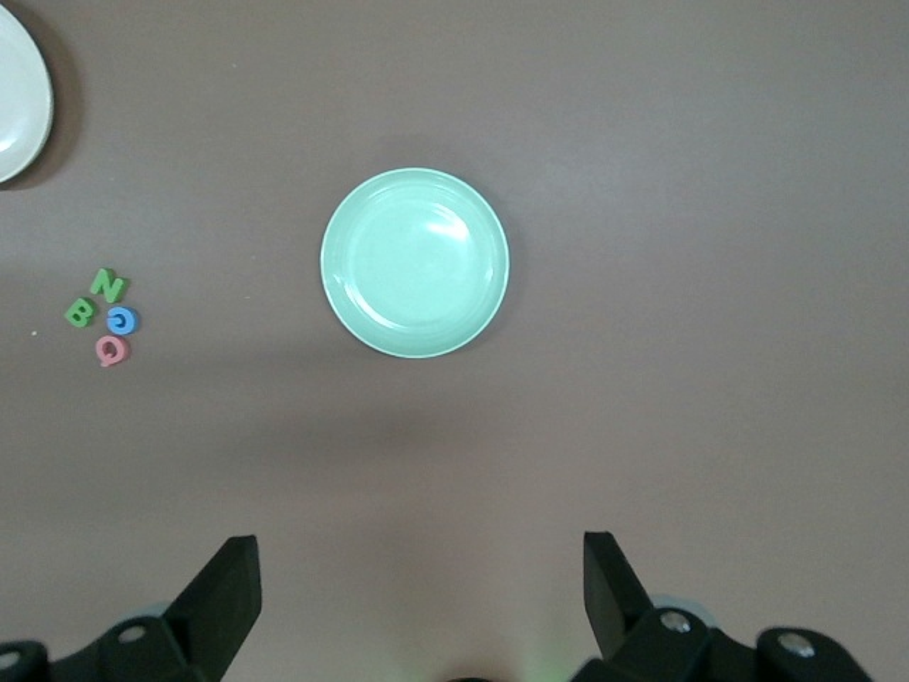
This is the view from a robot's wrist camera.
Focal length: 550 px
How wide is the pale green plate from the gripper's point of view? I need it in inches. Round it.
Answer: 8 inches
i need the depth for the pale green plate
I need it in inches. Round it.
Answer: 24 inches
